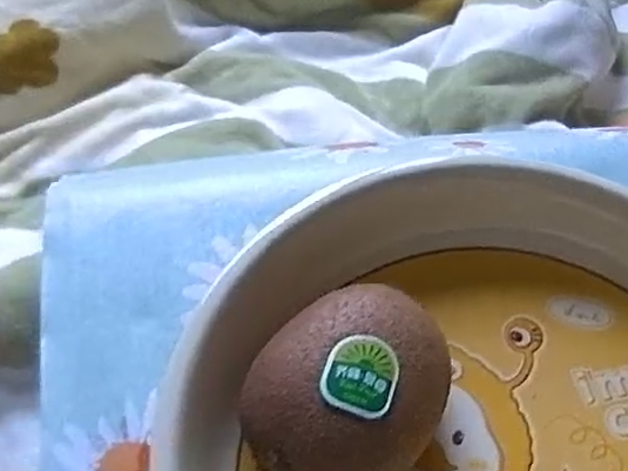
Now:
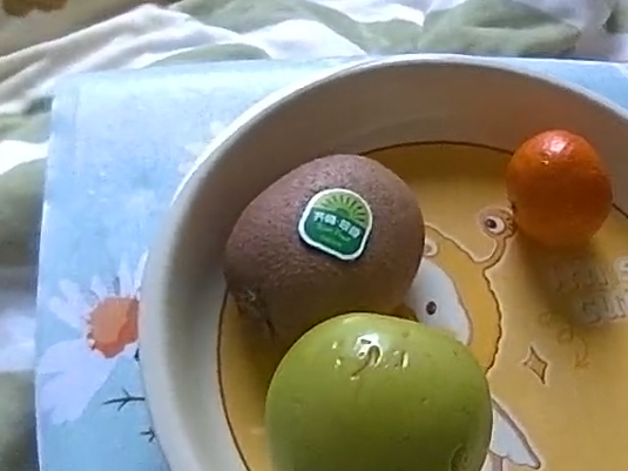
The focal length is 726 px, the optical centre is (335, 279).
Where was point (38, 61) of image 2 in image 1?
[31, 141]
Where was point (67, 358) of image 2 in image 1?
out of view
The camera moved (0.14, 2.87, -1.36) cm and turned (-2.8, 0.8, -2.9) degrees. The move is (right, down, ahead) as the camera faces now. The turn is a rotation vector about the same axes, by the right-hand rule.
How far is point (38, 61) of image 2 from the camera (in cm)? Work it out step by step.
Same point in image 1: (31, 141)
Lens distortion: too large to triangulate
Estimated depth ~ 51.6 cm
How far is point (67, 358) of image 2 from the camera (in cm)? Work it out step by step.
Same point in image 1: out of view, so can't triangulate
Estimated depth ~ 20.4 cm
